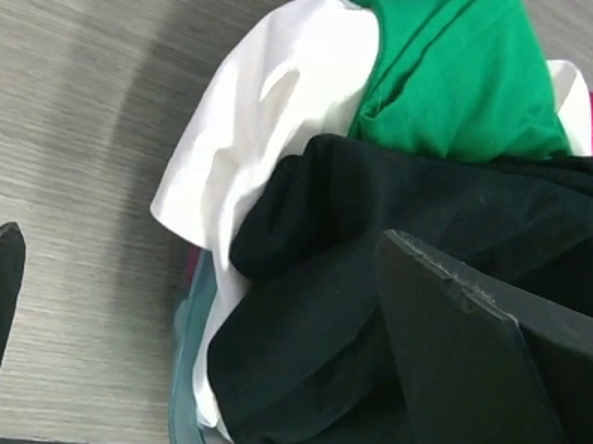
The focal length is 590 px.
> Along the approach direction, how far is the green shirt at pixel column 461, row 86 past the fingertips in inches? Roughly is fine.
5 inches
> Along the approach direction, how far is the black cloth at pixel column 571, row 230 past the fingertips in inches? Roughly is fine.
2 inches
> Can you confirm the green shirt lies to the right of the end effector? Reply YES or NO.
YES
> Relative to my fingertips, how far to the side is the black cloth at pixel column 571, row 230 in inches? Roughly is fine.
right 6 inches
